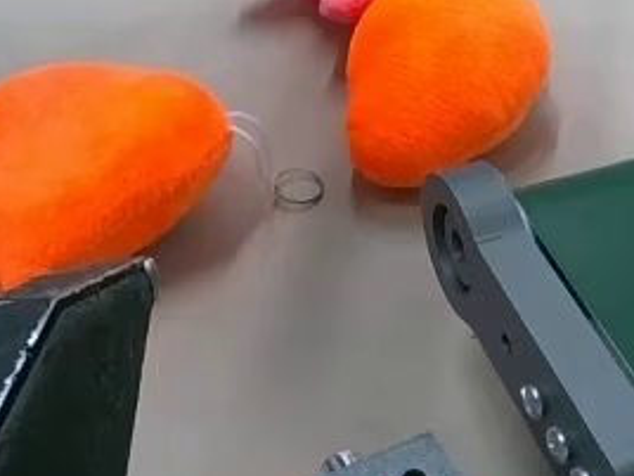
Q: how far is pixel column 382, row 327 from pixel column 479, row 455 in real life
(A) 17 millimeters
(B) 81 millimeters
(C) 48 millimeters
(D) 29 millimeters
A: C
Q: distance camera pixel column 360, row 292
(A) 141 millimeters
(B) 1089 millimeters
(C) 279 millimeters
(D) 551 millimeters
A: C
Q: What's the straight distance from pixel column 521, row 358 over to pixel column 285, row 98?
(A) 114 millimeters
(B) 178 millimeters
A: B
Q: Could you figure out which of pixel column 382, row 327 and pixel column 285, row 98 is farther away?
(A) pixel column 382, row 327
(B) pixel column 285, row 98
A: B
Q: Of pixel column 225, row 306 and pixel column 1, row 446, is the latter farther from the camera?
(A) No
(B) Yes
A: A
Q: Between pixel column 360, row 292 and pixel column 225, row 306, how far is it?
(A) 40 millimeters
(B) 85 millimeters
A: A
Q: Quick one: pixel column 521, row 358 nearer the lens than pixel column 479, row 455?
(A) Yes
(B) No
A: A
